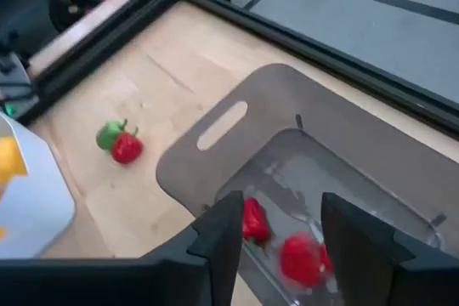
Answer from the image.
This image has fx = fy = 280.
[request] Would you say the red pepper at 256,232 is left or right of the gripper?
[reply] Left
[request] do i go right to grab the green pepper at 113,128? Answer yes or no.
[reply] No
[request] how far till the fingertips are even with the red pepper at 256,232
[reply] Approx. 9 centimeters
[request] how far is the red pepper at 256,232 off the gripper line vertically in the hand cam
[reply] Down 8 centimeters
